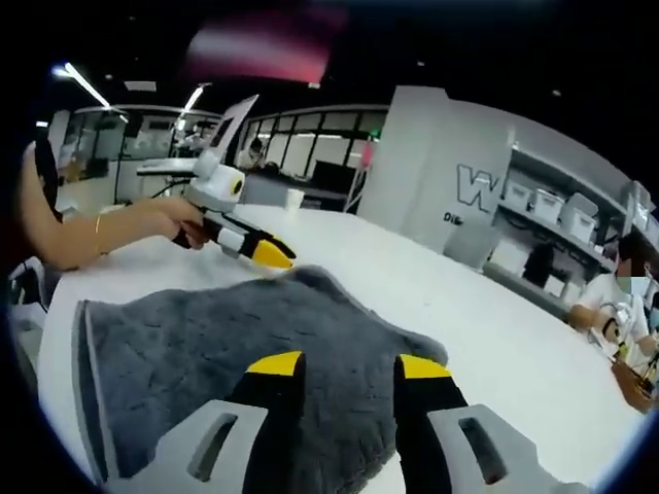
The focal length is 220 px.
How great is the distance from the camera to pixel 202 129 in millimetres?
4536

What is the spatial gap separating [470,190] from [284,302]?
260.7 cm

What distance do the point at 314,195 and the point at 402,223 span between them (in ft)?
3.587

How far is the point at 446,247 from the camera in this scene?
169.3 centimetres

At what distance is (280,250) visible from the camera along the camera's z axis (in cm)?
27.0

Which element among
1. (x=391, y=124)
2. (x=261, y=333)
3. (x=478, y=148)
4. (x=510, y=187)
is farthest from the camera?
(x=391, y=124)

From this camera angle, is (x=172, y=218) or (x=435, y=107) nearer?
(x=172, y=218)

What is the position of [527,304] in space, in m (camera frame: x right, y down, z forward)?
(0.719, 0.181, 0.606)

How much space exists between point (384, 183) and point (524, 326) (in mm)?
2475

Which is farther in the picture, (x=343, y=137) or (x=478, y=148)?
(x=343, y=137)

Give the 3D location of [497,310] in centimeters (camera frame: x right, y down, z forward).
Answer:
(41.6, 14.2, 46.5)

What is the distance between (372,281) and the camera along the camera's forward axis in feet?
1.393

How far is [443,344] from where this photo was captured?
0.921 ft

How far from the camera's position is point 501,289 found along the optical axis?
674 millimetres

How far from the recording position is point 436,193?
7.930 feet

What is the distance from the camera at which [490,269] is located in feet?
5.105

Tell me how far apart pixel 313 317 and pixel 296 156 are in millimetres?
5072

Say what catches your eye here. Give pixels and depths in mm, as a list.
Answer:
- towel (205,350): 142 mm
